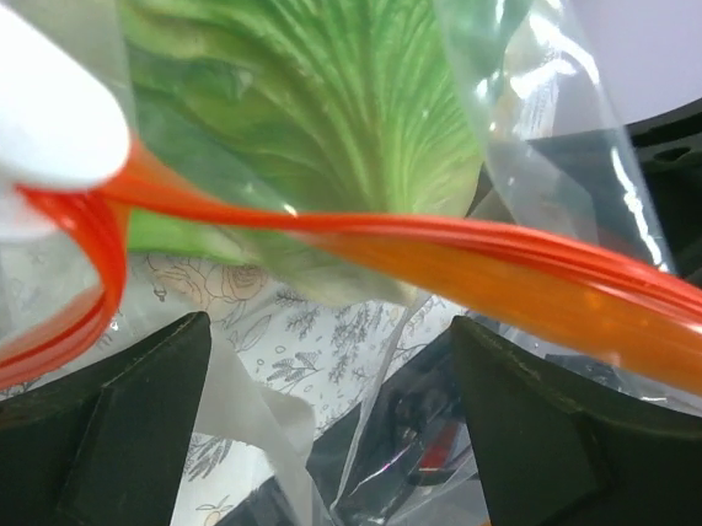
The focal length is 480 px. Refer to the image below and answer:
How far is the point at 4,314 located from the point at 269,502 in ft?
0.558

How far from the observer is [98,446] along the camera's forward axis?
80mm

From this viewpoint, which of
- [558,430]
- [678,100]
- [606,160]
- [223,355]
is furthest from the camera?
[678,100]

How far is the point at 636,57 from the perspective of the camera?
50.4 cm

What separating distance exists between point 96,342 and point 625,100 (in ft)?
1.846

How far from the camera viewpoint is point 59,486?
0.068 m

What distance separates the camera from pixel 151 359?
103mm

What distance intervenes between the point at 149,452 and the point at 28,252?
0.069 m

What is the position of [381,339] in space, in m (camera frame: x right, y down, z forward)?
(0.019, 0.049, 0.310)

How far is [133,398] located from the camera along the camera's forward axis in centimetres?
9.3

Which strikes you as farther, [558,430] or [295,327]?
[295,327]

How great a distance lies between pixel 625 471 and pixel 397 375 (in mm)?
279

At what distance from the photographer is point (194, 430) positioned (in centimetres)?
19.3

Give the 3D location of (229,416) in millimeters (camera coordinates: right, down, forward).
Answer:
(-53, 67, 208)

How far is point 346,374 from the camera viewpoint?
0.923ft

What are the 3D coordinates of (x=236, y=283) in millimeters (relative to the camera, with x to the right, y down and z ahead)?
(-47, 8, 197)

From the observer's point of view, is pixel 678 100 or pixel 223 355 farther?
pixel 678 100

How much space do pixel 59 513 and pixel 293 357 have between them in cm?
17.0

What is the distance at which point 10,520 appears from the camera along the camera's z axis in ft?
0.197

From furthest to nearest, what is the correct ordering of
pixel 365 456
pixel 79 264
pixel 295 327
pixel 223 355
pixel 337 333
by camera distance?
pixel 365 456 > pixel 337 333 > pixel 295 327 > pixel 223 355 > pixel 79 264

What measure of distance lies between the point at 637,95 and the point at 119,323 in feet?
1.817

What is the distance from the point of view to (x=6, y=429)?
60mm
